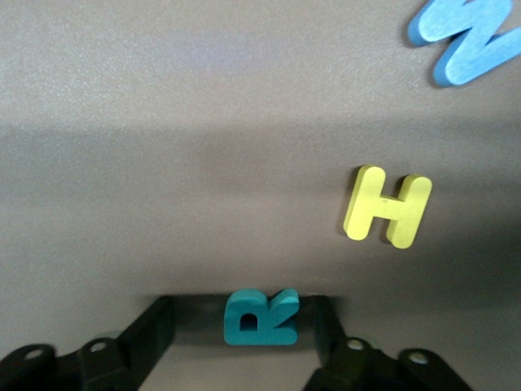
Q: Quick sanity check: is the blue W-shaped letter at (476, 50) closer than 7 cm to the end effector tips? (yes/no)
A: no
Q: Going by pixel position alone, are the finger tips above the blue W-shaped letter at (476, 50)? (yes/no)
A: no
